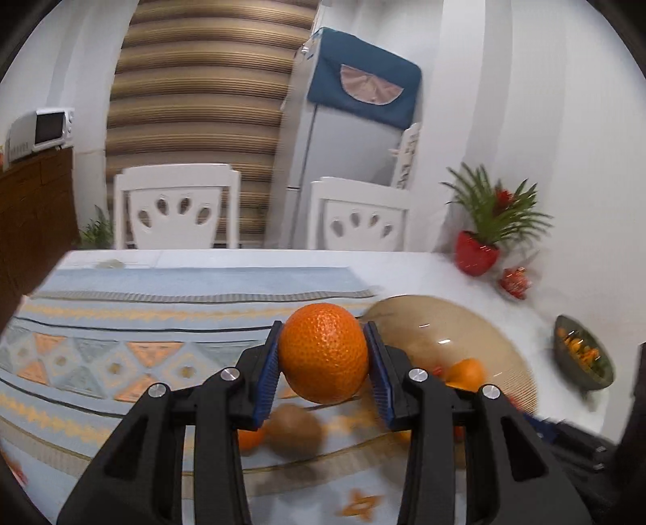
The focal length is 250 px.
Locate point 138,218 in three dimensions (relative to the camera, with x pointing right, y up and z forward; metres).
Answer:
(-0.500, 0.129, 0.531)

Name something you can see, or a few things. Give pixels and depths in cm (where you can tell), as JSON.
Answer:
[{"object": "glass bowl", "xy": [464, 323]}, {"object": "kiwi", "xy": [297, 432], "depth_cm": 18.0}]

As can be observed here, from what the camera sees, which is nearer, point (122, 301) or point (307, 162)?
point (122, 301)

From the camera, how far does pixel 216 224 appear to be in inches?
24.94

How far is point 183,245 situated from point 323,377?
645 millimetres

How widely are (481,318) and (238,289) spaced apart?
40.3cm

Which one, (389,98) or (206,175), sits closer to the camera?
(206,175)

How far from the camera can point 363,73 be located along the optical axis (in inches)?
33.77

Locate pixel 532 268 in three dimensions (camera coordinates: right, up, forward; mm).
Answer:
(664, -7, 591)

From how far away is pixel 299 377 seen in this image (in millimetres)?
89

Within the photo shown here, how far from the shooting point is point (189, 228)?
1.970 feet

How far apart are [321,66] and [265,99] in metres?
0.725

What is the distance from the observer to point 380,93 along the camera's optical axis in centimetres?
93.3

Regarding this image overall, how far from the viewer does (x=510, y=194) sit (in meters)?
0.569

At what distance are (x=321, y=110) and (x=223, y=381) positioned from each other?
3.692 feet

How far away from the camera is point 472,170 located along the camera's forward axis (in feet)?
2.205

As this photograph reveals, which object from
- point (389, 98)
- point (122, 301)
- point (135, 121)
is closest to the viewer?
point (122, 301)

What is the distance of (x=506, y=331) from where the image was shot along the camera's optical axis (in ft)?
1.505
